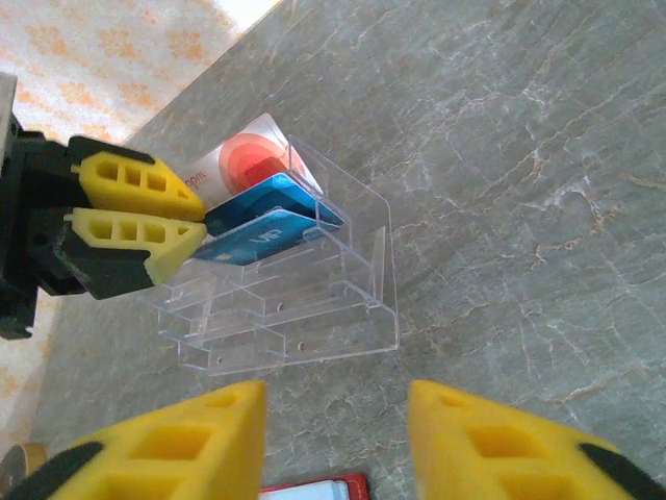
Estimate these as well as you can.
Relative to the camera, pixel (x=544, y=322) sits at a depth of 7.9 in.
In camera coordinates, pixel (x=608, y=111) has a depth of 8.4 in.
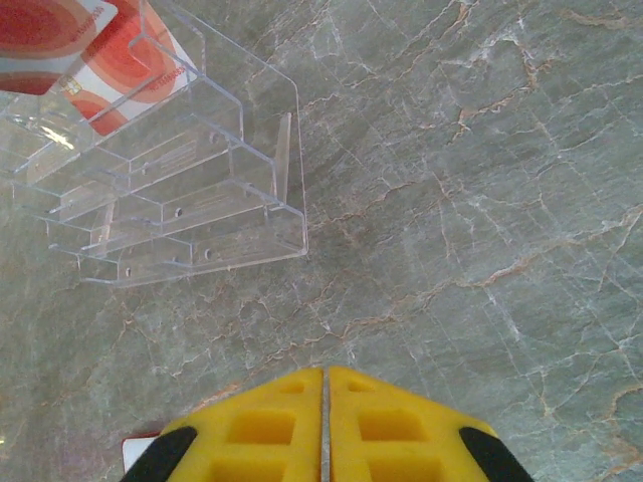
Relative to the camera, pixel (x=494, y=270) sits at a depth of 6.3 in.
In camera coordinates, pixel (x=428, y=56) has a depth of 7.3 in.
